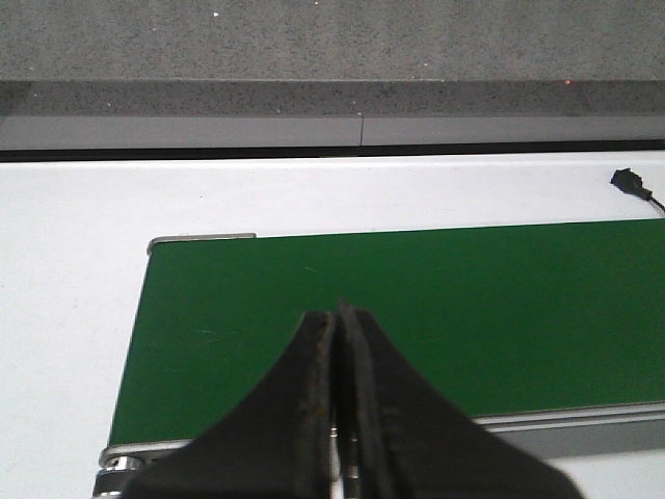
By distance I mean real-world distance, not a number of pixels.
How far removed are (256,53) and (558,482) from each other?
1.757 ft

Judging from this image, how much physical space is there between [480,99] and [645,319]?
0.899 feet

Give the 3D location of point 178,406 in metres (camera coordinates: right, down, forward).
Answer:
(-0.088, 0.102, 0.290)

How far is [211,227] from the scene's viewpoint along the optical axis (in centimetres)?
48.8

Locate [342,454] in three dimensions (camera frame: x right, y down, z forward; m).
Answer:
(0.002, 0.047, 0.107)

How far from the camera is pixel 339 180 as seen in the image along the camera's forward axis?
1.789 feet

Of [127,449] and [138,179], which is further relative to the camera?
[138,179]

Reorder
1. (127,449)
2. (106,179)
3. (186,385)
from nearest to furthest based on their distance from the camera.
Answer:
(127,449) < (186,385) < (106,179)

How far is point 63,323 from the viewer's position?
0.404 metres

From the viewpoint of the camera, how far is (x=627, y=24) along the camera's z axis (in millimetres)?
622

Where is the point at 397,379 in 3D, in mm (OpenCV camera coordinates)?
(11, 26, 85)

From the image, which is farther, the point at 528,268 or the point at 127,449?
the point at 528,268

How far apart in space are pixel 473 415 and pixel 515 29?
1.558ft

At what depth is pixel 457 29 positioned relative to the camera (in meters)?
0.594

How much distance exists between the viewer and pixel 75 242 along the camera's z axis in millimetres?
467

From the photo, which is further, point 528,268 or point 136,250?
point 136,250

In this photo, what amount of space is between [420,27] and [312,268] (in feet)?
1.203

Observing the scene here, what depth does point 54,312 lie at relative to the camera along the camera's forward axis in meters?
0.411

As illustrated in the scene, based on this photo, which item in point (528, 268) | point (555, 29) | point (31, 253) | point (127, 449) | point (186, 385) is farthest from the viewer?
point (555, 29)

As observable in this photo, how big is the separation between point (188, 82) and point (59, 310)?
0.236m

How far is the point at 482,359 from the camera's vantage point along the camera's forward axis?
1.048ft

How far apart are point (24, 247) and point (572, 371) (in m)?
0.453

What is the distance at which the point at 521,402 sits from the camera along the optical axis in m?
0.299
